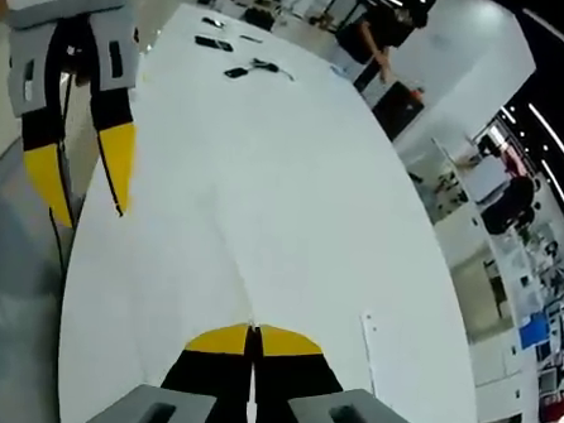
(1) Farther one, pixel x=254, y=100 or pixel x=120, y=166?
[A] pixel x=254, y=100
[B] pixel x=120, y=166
Solution: A
(2) What depth does the camera see pixel x=206, y=49 at?
[A] 1218 mm
[B] 1714 mm
[C] 2413 mm
[D] 865 mm
Solution: D
(3) Is the gap between the camera and pixel x=213, y=6 smaller than 2100 mm?
[A] Yes
[B] No
Solution: B
(4) distance from camera to pixel x=397, y=183?
[A] 481 mm
[B] 1057 mm
[C] 325 mm
[D] 713 mm
Solution: B
(5) what is distance of pixel x=234, y=232 to the camera
[A] 299 mm
[B] 499 mm
[C] 107 mm
[D] 178 mm
Solution: B
